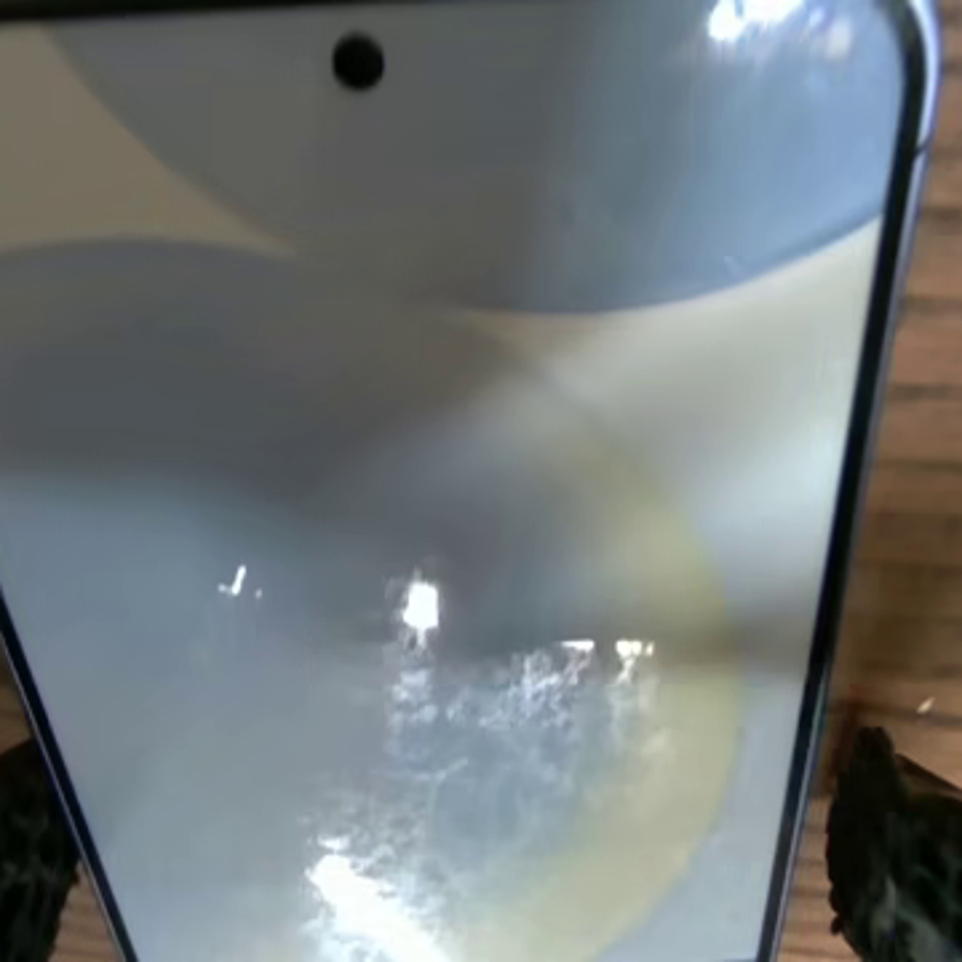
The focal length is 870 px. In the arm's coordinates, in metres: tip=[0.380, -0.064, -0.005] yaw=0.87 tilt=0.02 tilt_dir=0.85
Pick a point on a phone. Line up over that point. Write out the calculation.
Phone: at (388, 289)
Spot straight below the gripper: (460, 790)
Gap right in the image ~ -0.006 m
Gap up in the image ~ 0.057 m
Image right, in the arm's axes = (cos(yaw), sin(yaw)) = (cos(0.87), sin(0.87)) = (0.645, 0.764)
Image up, in the arm's axes = (-sin(yaw), cos(yaw)) = (-0.764, 0.645)
Move = gap right * image right + gap up * image up = -0.006 * (0.645, 0.764) + 0.057 * (-0.764, 0.645) = (-0.047, 0.032) m
New position = tip + move = (0.380, -0.064) + (-0.047, 0.032) = (0.333, -0.032) m
Distance to move = sqrt((-0.047)**2 + 0.032**2) = 0.057 m
Already lined up (within 0.02 m)? 0.057 >= 0.02, so no
